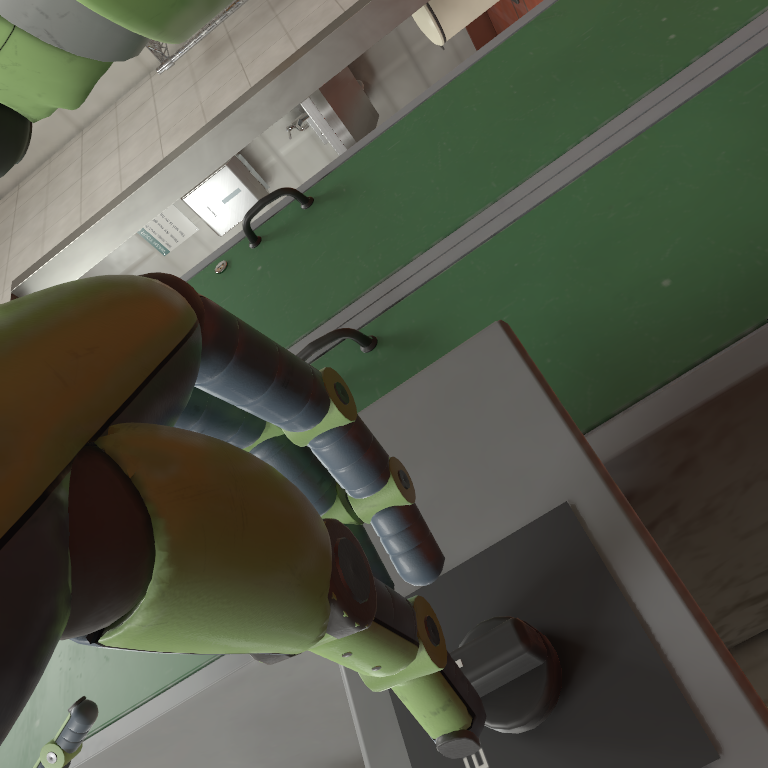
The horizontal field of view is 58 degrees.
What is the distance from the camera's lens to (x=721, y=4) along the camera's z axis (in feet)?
2.334

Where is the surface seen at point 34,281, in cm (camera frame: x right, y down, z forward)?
(-128.2, -37.6, 252.2)

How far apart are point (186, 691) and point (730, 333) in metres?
0.548

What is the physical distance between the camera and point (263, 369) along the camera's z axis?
14.6 centimetres

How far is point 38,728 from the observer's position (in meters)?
0.685

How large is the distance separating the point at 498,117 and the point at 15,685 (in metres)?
0.837

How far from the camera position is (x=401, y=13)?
7.419 feet

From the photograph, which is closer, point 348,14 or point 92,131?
point 348,14

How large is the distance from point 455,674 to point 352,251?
2.294 ft

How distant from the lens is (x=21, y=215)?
290.9 centimetres

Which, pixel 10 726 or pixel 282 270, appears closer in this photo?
pixel 10 726

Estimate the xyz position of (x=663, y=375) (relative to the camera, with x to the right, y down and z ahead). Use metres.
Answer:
(0.217, -0.007, 0.534)

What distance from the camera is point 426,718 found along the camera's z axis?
0.160m

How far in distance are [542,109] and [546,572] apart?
2.183 feet

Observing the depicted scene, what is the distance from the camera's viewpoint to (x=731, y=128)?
2.042 feet

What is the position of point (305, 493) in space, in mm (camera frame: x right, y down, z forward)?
(-22, 31, 192)

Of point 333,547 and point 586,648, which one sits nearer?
point 333,547

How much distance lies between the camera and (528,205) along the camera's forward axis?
2.318ft

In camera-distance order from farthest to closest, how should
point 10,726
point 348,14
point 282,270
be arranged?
point 348,14 → point 282,270 → point 10,726

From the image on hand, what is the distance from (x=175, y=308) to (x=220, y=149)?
2.474 m

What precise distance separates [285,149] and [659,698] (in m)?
3.495

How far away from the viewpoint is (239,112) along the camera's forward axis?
2.325m

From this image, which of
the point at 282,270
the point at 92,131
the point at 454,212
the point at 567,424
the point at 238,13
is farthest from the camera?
the point at 92,131
